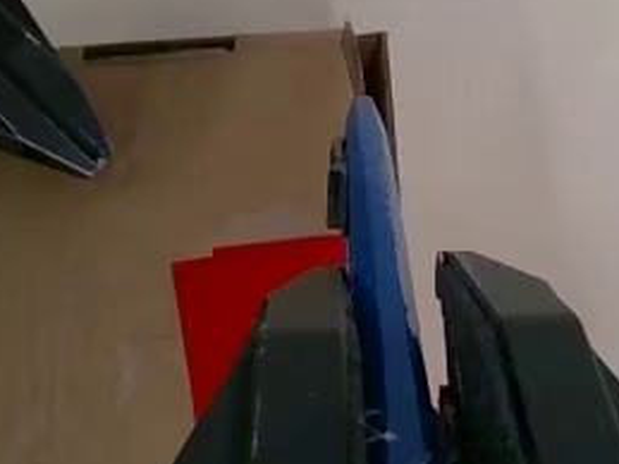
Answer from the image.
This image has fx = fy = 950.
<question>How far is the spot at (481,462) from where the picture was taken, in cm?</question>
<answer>7.1 cm</answer>
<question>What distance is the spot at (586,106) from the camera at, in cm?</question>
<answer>27.1 cm</answer>
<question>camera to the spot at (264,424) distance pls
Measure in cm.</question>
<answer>6.7 cm</answer>
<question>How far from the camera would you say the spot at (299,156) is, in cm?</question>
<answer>19.7 cm</answer>
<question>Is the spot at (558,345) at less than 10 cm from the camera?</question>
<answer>yes</answer>
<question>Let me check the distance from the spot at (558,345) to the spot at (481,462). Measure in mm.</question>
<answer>11 mm</answer>
